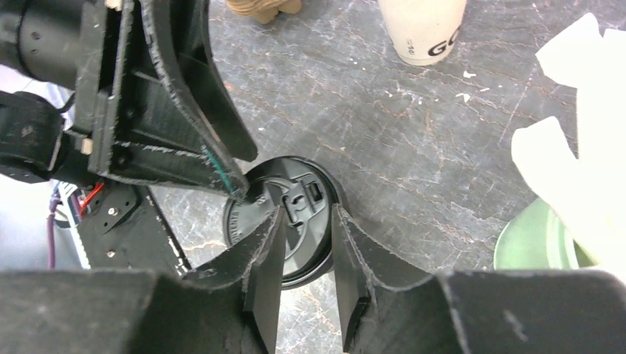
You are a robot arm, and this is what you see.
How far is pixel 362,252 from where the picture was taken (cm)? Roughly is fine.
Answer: Around 9 centimeters.
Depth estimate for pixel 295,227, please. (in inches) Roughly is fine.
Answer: Around 8 inches.
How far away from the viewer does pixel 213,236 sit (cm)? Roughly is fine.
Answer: Around 36 centimeters.
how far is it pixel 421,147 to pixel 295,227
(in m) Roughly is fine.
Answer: Around 0.17 meters.
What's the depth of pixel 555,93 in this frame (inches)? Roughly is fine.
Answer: Around 11 inches.
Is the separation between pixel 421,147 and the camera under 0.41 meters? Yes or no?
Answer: Yes.
